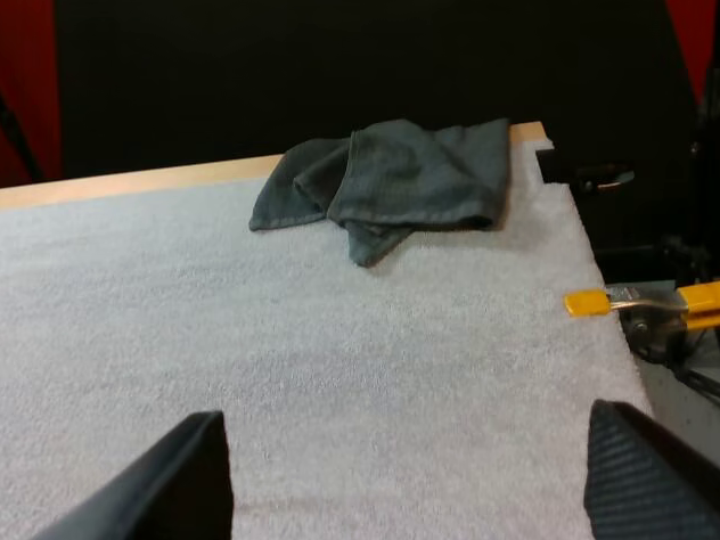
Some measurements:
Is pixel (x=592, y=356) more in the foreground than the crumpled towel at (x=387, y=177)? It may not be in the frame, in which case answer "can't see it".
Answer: Yes.
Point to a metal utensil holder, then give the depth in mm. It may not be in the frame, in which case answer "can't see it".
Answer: can't see it
